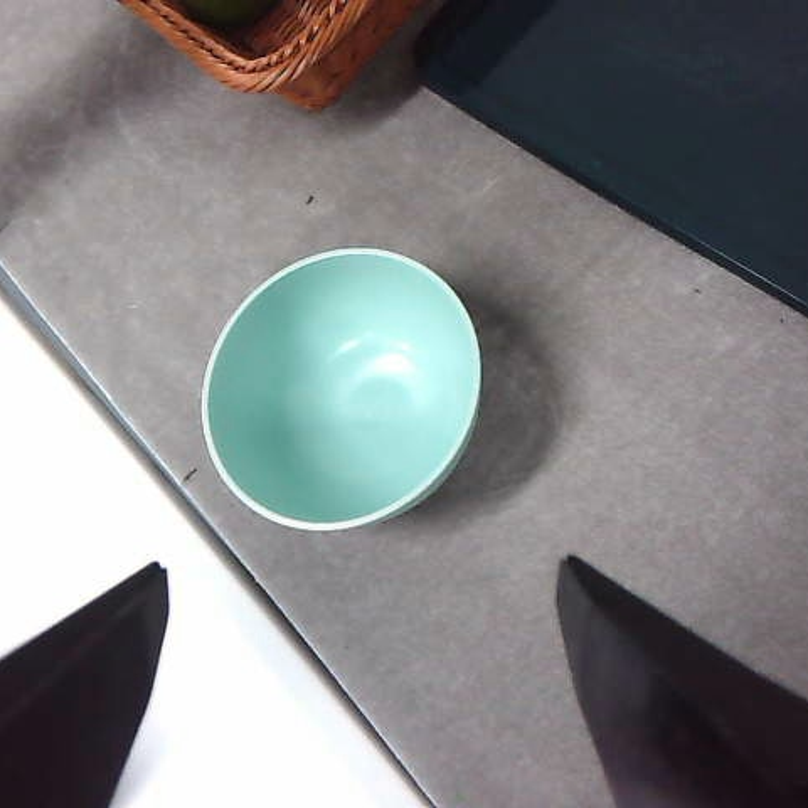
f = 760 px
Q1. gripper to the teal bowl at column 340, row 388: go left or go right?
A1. Left

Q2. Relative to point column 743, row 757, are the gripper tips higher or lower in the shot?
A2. Higher

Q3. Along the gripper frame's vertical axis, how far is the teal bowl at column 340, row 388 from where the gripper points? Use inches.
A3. Down 2.0 in

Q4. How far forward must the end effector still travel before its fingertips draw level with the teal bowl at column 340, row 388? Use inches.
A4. 9.2 in

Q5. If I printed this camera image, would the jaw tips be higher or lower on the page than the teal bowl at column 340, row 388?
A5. Lower

